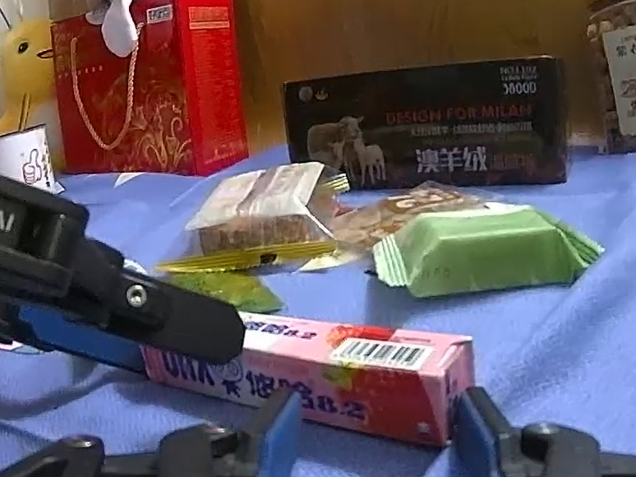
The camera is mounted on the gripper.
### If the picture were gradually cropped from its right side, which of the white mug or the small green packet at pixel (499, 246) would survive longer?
The white mug.

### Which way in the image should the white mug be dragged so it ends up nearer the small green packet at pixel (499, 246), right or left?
Right.

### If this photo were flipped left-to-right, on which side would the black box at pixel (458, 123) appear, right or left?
Left.

